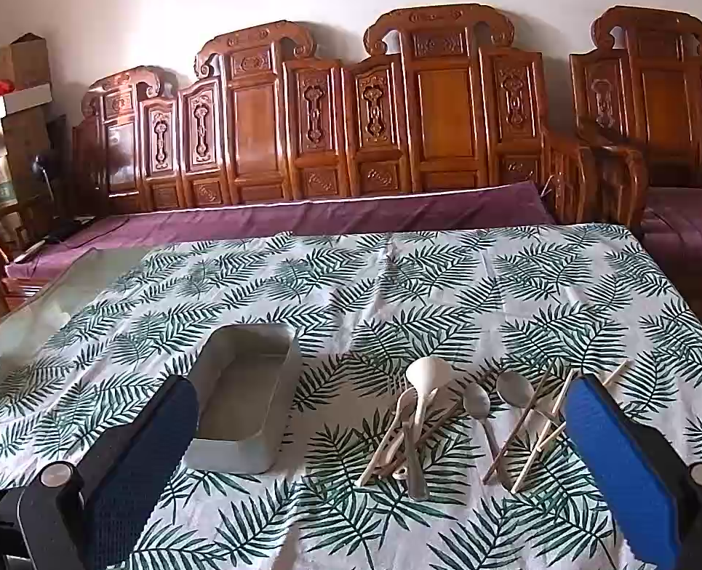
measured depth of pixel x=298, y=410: 0.51 metres
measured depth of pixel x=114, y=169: 1.83 metres
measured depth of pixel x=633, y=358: 0.48 metres
